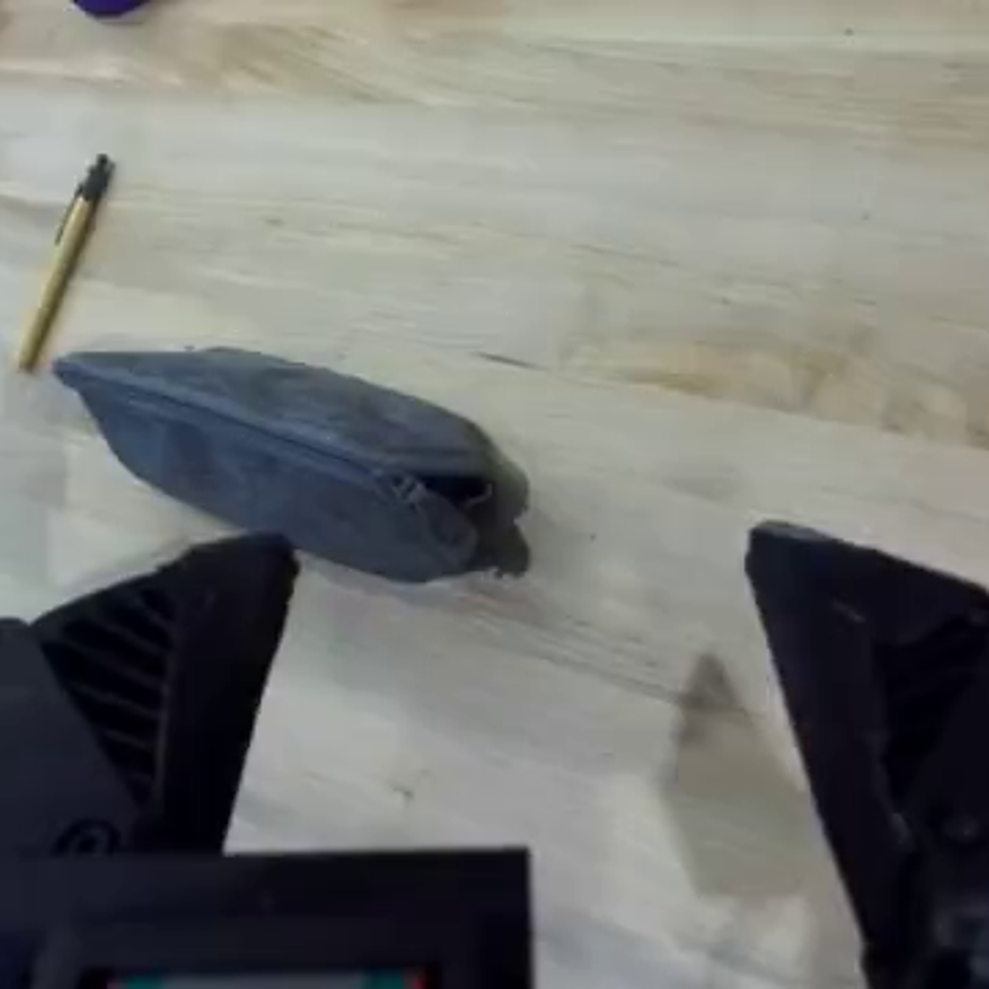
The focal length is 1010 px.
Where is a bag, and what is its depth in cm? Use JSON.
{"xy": [311, 454], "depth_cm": 42.1}
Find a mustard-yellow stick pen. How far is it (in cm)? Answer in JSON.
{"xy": [78, 221], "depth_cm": 62.4}
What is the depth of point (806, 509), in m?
0.429
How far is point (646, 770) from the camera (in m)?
0.423
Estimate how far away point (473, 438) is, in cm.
46.0
